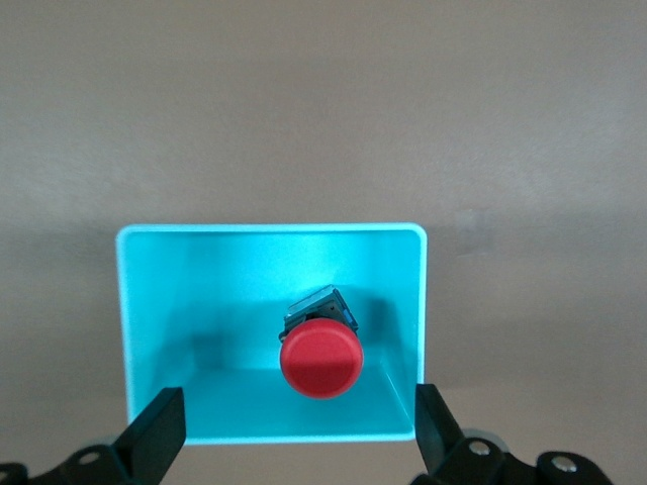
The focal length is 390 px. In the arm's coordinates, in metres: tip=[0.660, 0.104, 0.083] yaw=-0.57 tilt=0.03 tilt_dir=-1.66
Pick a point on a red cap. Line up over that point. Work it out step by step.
Red cap: at (321, 361)
Spot straight below the gripper: (303, 380)
Gap right in the picture ≈ 0.008 m
Gap up in the picture ≈ 0.009 m
Picture right, in the arm's axes = (cos(yaw), sin(yaw)) = (cos(-0.57), sin(-0.57)) = (0.842, -0.540)
Picture up, in the arm's axes = (-sin(yaw), cos(yaw)) = (0.540, 0.842)
Move = gap right × picture right + gap up × picture up = 0.008 × (0.842, -0.540) + 0.009 × (0.540, 0.842) = (0.012, 0.003) m
New position = tip + move = (0.660, 0.104) + (0.012, 0.003) = (0.672, 0.107) m
Distance to move = √(0.012² + 0.003²) = 0.012 m
Lined up before the move (within 0.02 m)? 0.012 < 0.02, so yes
